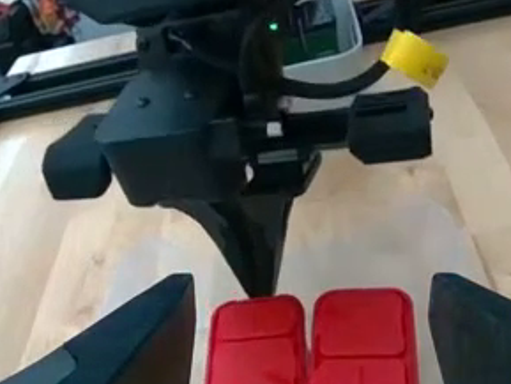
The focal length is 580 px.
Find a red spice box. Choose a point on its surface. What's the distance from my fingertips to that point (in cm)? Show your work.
Where the fingertips would meet: pixel (308, 307), depth ~ 11.0 cm
Red spice box: pixel (257, 337), depth ~ 27.5 cm
Forward = object depth - fingertip depth = 27.5 - 11.0 = 16.5 cm
Right of the fingertips ~ -0.9 cm
Down from the fingertips ~ 4.3 cm
Distance = sqrt(forward**2 + right**2 + down**2) = sqrt(16.5**2 + (-0.9)**2 + 4.3**2) = 17.1 cm
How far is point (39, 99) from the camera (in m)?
0.685
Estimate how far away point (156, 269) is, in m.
0.450
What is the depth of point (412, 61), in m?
0.185
